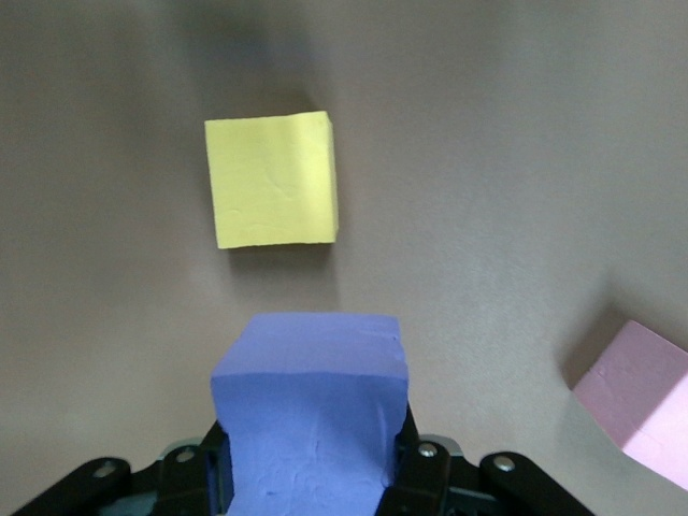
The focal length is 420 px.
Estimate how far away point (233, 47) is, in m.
0.248
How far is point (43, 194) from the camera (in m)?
0.273
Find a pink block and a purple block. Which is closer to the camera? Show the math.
Pink block: at (634, 391), depth: about 23.7 cm
Purple block: at (309, 387), depth: about 12.3 cm
Depths: 12.3 < 23.7
Closer to the camera: purple block
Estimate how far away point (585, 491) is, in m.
0.298
